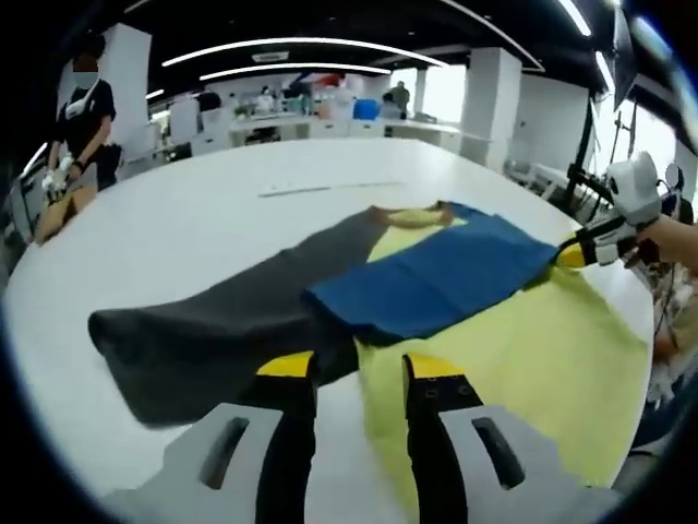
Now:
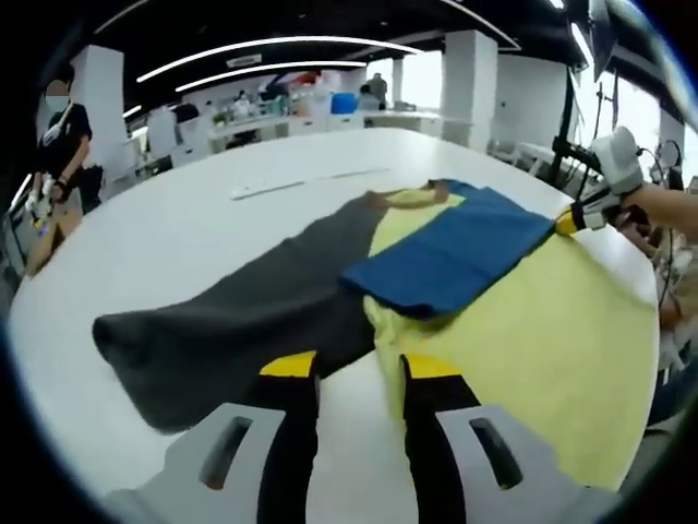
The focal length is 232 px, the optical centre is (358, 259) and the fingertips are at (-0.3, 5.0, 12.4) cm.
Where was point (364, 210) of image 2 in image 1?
[367, 225]
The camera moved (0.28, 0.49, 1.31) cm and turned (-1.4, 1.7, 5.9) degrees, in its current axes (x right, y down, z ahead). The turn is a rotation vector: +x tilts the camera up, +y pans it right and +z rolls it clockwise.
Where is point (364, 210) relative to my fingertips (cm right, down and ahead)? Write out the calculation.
Same point in image 1: (367, 225)
Lens distortion: small
With the camera's turn undone = (367, 225) rotated by (1.4, -1.7, -5.9) degrees = (356, 219)
Shift in y = 219 - 210 = 9 px, too small to triangulate
Depth ≈ 27.8 cm
Right of the camera ≈ 0.8 cm
Down from the camera ≈ -6.0 cm
Offset = (right, down, depth) - fingertips = (0.8, -6.0, 27.8) - (-0.3, 5.0, 12.4) = (1.1, -11.0, 15.4) cm
Between the fingers? no
